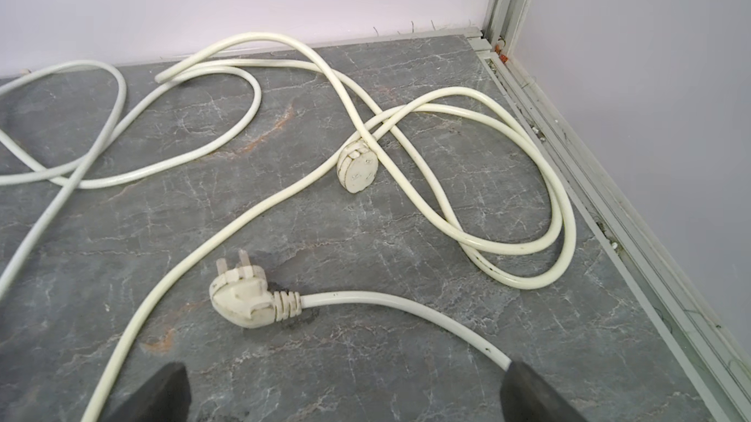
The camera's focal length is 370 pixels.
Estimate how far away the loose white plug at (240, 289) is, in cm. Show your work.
Physical span ≈ 4.8 cm
Edges: (217, 270), (280, 321)
Apparent span = sqrt((280 - 217)^2 + (321 - 270)^2) = 81 px
Depth = focal length * physical span / apparent span = 370 * 4.8 / 81 = 21.9 cm
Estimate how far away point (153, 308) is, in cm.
24.3
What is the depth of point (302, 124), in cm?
35.5
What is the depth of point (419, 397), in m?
0.209
